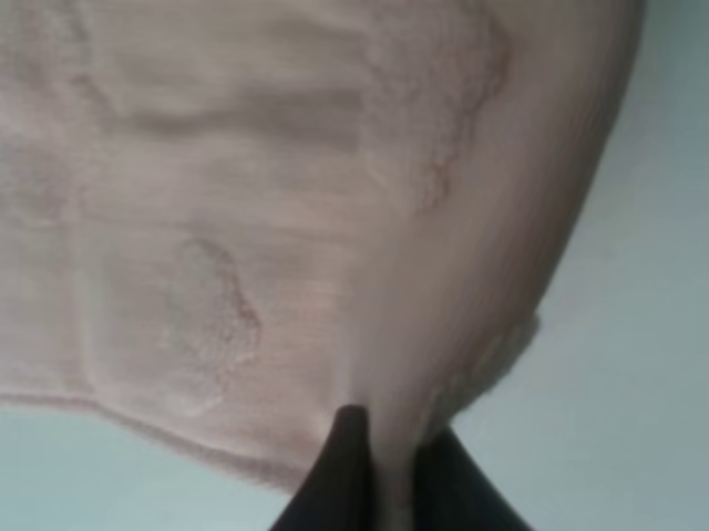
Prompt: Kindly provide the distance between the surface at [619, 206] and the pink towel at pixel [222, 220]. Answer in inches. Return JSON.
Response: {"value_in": 4}

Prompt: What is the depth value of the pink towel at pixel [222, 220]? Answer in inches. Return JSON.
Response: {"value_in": 7}

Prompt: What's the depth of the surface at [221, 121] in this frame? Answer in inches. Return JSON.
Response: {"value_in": 6}

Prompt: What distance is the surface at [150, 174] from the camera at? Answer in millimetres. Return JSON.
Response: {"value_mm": 166}

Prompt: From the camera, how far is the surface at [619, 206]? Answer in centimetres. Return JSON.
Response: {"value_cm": 15}

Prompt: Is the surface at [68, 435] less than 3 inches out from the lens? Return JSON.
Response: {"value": false}

